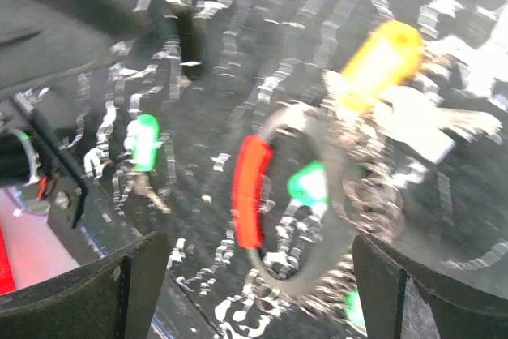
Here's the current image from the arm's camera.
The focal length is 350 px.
Would you mind estimating how wide the small green tag at (308, 180) is?
2.6 cm
How broad is the yellow-headed key at (384, 62)?
2.7 cm
Tell me which of the small green tag at (308, 180) and the yellow-headed key at (384, 62) sits nearer to the lens.
the yellow-headed key
